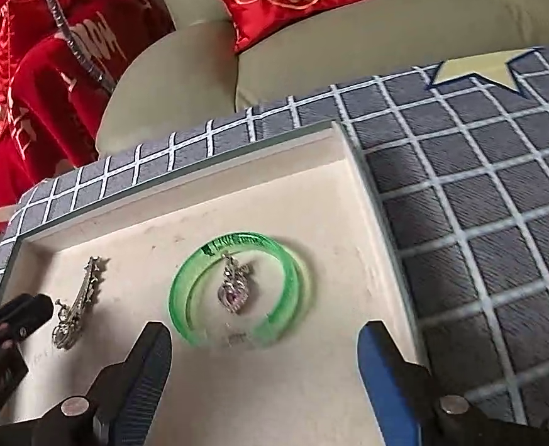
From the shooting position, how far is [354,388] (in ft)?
0.555

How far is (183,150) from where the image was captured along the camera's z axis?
34.4cm

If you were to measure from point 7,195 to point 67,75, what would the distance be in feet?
1.272

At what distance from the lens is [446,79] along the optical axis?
0.288 meters

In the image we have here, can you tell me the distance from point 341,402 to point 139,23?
1312 millimetres

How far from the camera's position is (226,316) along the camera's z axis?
0.702 feet

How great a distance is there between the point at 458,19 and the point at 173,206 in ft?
1.732

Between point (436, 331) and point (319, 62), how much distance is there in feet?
1.570

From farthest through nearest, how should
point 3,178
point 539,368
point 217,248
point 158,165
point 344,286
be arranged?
point 3,178 → point 158,165 → point 217,248 → point 344,286 → point 539,368

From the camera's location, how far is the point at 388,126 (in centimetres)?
27.5

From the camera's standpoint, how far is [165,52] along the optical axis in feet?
2.268

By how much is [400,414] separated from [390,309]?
0.371ft

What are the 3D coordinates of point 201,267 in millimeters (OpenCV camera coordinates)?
(-45, 27, 234)

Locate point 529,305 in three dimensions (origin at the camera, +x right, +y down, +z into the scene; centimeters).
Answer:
(13.0, 4.1, 16.2)

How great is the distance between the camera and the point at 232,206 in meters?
0.269

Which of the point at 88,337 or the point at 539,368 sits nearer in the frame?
the point at 539,368

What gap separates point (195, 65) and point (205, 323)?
55.0 cm

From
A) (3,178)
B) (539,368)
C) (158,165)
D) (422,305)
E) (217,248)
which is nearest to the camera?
(539,368)

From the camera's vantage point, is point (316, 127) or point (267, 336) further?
point (316, 127)

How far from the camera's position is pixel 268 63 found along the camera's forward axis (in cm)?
60.3

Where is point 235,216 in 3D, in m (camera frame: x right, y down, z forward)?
(-0.026, -0.004, 0.262)

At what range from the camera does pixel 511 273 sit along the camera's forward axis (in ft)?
0.579

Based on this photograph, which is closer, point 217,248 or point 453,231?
point 453,231
